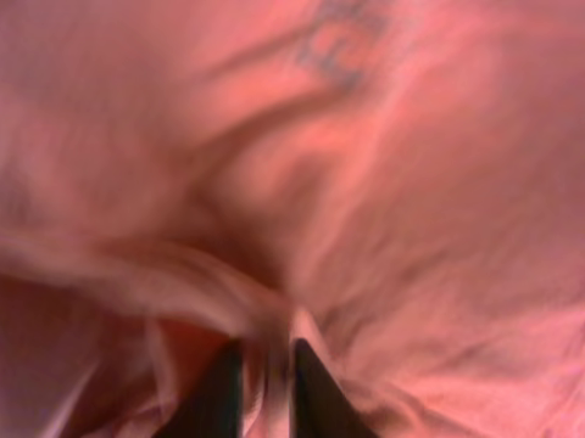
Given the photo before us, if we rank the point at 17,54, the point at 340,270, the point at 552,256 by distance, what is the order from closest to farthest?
the point at 17,54 < the point at 340,270 < the point at 552,256

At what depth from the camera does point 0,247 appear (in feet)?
0.377

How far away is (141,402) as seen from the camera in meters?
0.136

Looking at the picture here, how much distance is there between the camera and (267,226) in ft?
0.462

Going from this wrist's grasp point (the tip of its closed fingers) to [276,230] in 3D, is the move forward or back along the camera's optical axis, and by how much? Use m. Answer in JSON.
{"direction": "forward", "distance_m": 0.047}

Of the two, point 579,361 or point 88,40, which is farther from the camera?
point 579,361

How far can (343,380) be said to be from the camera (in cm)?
16.3

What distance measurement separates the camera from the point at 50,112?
0.112 metres

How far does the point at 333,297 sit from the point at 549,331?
0.117 meters

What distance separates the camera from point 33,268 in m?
0.119

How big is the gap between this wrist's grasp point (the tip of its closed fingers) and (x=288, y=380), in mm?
62

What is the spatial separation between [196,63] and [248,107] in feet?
0.069

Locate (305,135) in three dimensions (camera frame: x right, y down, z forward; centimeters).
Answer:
(0.4, -2.9, 13.9)

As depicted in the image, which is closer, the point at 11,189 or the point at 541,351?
the point at 11,189

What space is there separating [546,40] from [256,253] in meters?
0.144

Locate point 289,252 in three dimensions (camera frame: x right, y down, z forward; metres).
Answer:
(-0.001, 0.012, 0.145)

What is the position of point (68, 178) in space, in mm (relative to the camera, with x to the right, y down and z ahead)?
(-69, -13, 117)

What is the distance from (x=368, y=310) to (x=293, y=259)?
40mm

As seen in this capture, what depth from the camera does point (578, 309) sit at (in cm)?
19.9

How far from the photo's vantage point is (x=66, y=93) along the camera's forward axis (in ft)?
0.370

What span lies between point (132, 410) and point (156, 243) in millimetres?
60

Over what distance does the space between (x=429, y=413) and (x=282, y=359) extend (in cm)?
8.2

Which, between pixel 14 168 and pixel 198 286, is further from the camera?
pixel 198 286

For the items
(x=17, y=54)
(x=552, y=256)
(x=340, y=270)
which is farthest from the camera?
(x=552, y=256)

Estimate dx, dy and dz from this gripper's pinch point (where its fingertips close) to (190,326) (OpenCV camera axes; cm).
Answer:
(-2.9, 0.4, 4.1)

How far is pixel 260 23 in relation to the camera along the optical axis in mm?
127

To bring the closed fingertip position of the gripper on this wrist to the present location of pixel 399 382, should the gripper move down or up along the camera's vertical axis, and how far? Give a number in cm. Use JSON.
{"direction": "down", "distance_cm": 3.7}
